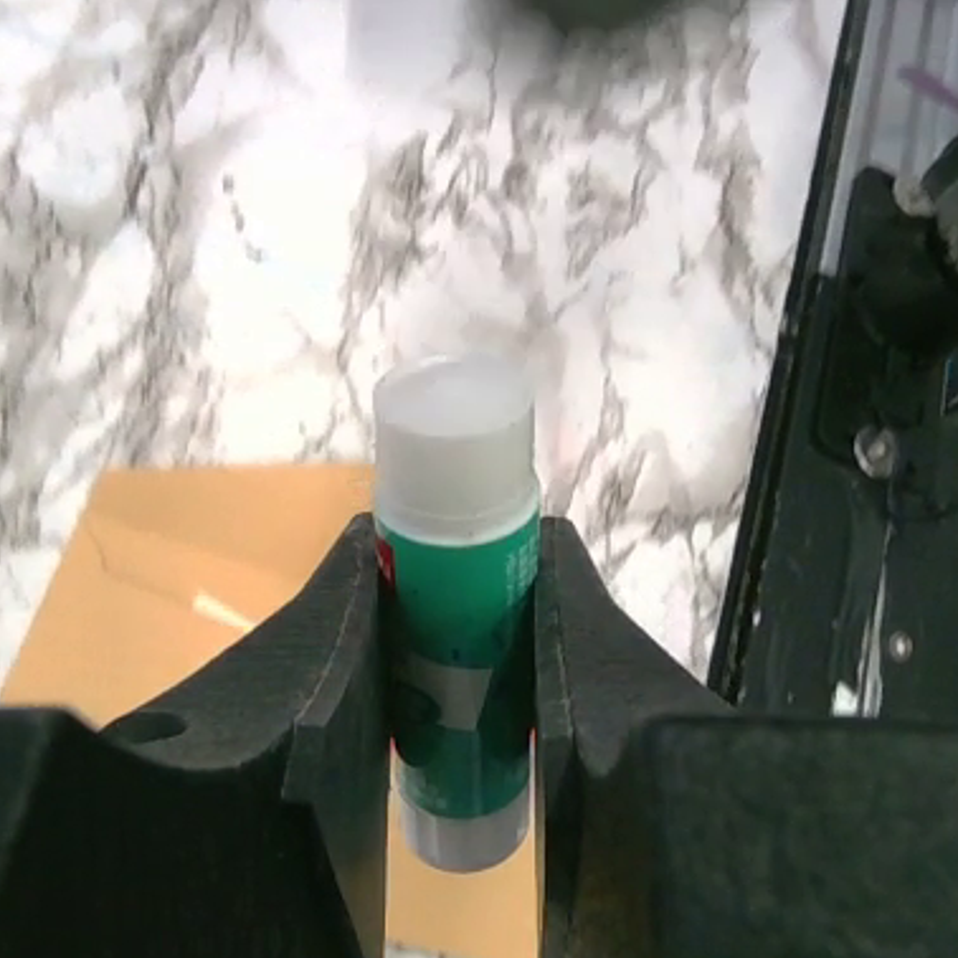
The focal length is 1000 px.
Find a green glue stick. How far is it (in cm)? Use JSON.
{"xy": [452, 416], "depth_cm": 10.2}
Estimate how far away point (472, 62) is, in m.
0.519
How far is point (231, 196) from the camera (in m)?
0.436
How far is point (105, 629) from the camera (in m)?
0.348
